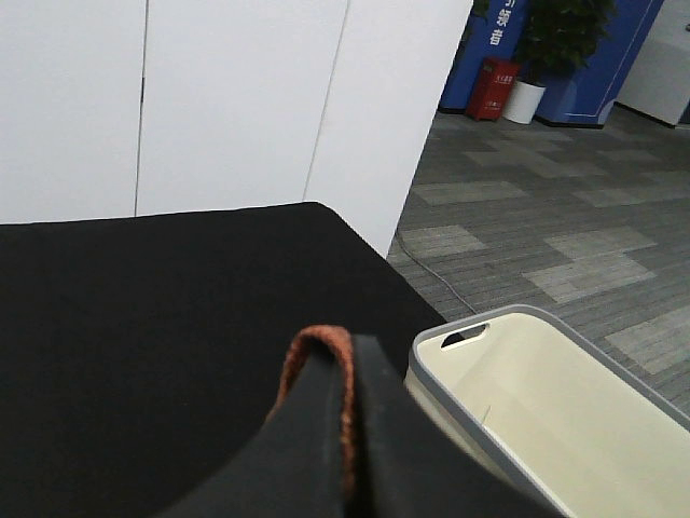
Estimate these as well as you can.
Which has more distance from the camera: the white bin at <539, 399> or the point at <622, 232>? The point at <622, 232>, I'd say.
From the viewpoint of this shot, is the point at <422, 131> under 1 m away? Nope.
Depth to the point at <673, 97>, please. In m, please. Approximately 6.36 m.
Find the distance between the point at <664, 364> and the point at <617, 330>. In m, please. Best guess: 0.23 m.
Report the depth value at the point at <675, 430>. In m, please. Roughly 0.59 m.
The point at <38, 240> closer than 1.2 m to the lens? Yep.
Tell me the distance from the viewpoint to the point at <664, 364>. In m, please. 2.30 m from the camera.
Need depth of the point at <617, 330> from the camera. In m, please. Roughly 2.45 m.
